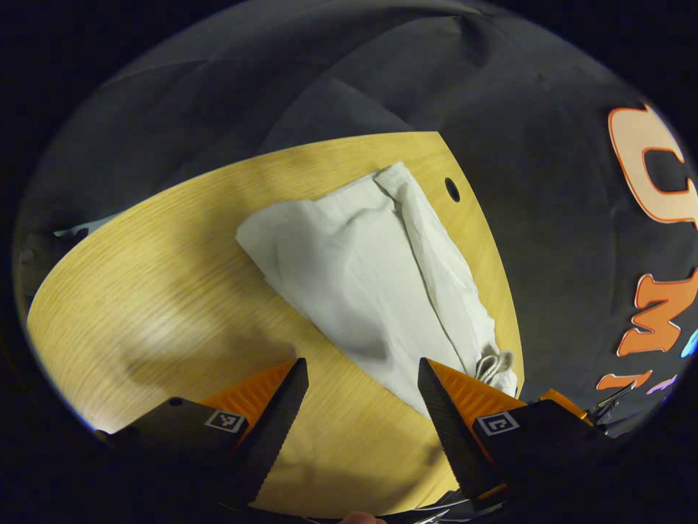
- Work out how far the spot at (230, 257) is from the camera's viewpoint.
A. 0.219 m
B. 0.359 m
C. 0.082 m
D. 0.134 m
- D.
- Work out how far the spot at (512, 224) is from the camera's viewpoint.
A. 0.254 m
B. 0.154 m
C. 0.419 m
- C.
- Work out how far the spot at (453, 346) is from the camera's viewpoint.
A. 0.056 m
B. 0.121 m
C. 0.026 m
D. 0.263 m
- D.
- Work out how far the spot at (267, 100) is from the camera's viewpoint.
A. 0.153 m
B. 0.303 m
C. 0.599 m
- B.
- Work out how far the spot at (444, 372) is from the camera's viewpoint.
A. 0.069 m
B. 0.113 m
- B.
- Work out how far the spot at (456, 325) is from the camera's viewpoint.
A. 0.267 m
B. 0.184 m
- A.
